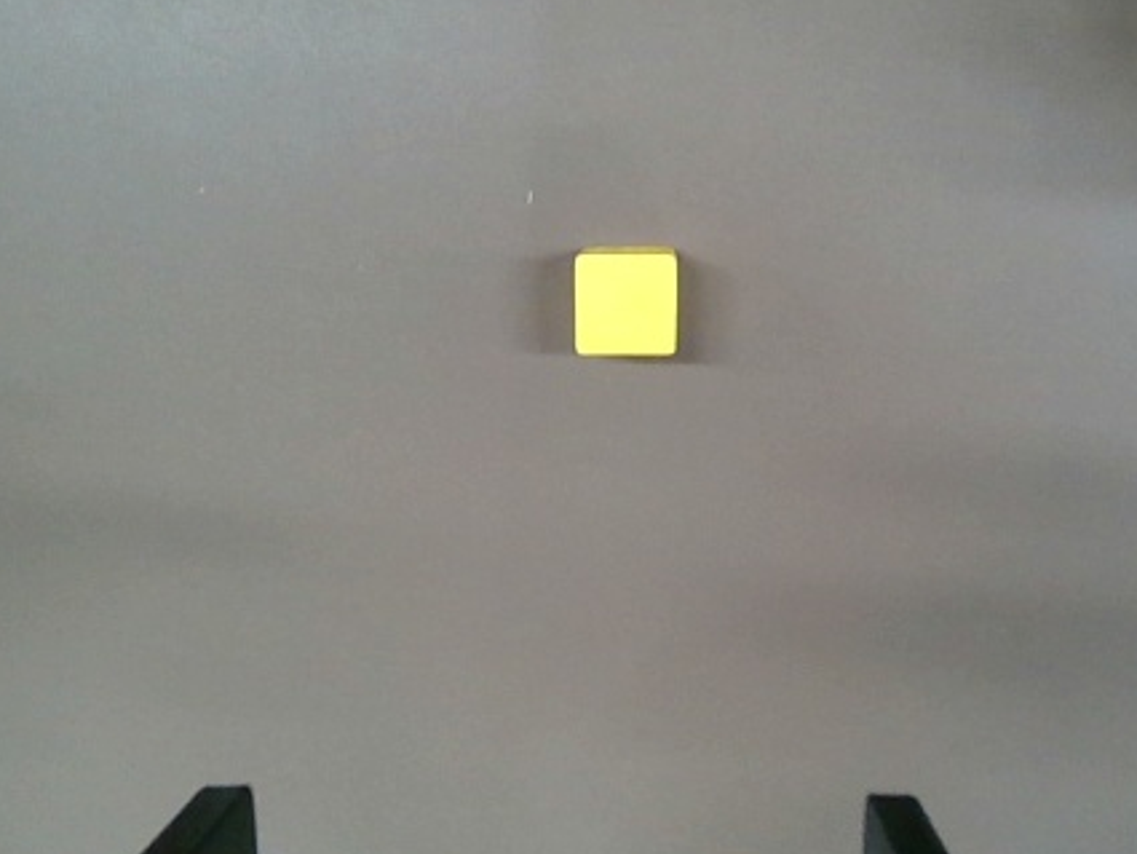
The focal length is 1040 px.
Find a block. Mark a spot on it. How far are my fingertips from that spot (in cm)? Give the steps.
Where the fingertips would meet: pixel (569, 820), depth ≈ 16.4 cm
Block: pixel (622, 285), depth ≈ 49.9 cm
Ahead = object depth - fingertip depth = 49.9 - 16.4 = 33.5 cm
Right of the fingertips ≈ 0.3 cm
Down from the fingertips ≈ -13.6 cm
Distance = √(ahead² + right² + down²) = √(33.5² + 0.3² + (-13.6)²) = 36.2 cm
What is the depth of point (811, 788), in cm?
62.2
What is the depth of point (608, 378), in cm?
56.4
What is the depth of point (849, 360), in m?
0.558
